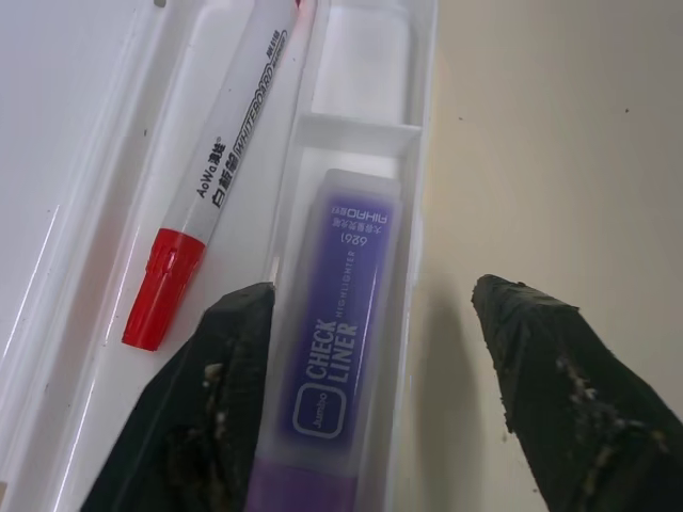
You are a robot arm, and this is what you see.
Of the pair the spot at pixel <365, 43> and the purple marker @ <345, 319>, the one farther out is the spot at pixel <365, 43>.
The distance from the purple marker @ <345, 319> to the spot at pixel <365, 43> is 11.8 centimetres.
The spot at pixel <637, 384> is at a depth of 6.3 centimetres.
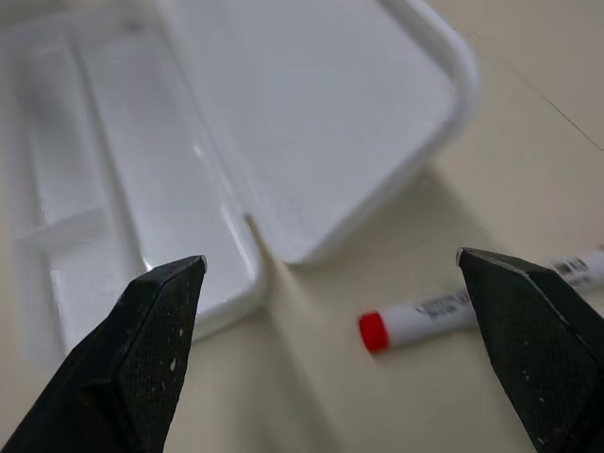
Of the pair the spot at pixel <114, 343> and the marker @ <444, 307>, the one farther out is the marker @ <444, 307>.
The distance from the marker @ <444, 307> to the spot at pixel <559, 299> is 9.0 centimetres.
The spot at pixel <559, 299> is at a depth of 6.7 centimetres.
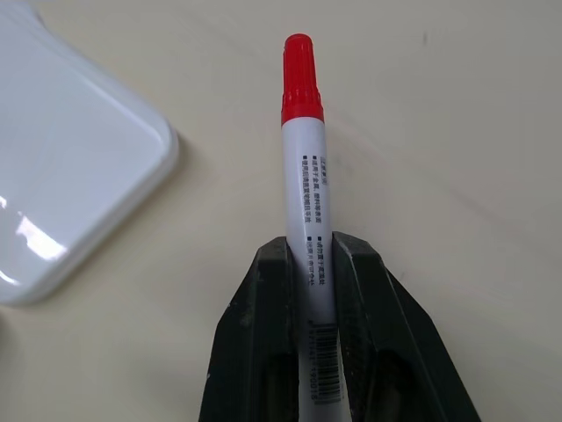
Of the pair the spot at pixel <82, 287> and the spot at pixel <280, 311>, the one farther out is the spot at pixel <82, 287>.
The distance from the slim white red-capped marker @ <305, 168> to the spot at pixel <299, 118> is 1.5 centimetres.
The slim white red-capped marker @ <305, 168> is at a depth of 9.2 centimetres.
